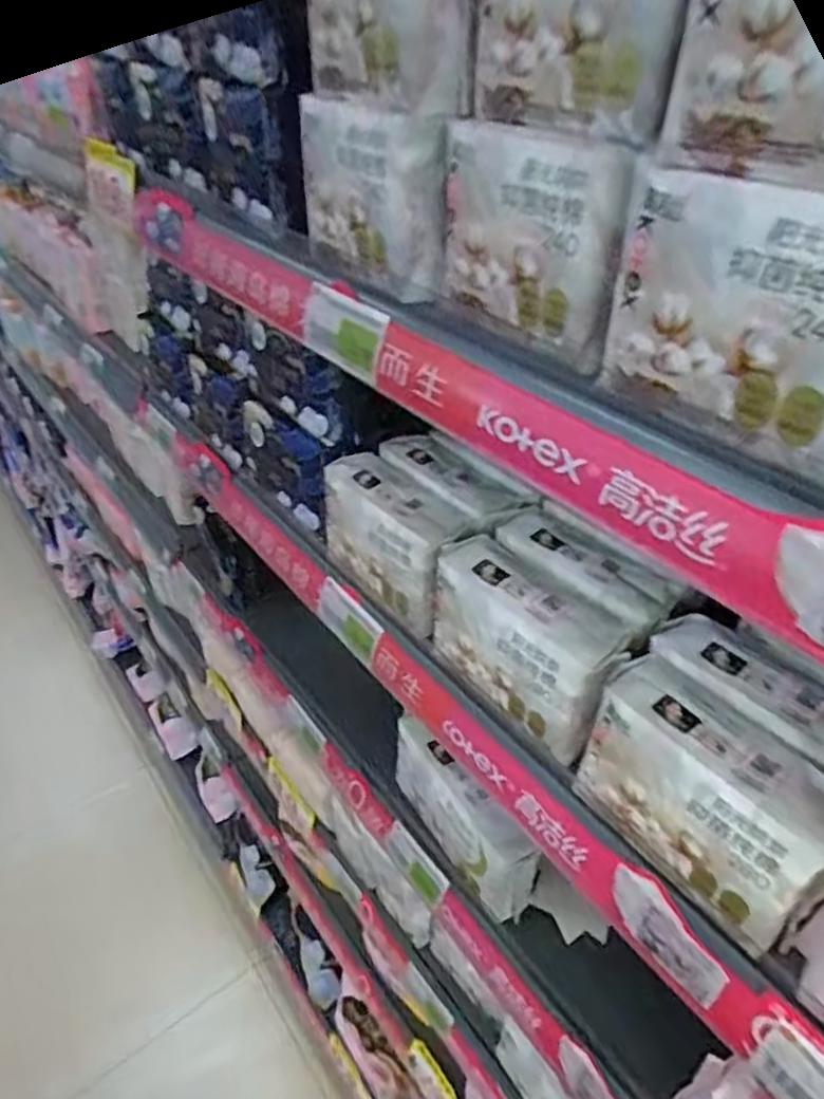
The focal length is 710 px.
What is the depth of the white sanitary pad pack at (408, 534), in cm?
55.4
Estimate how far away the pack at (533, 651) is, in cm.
46.7
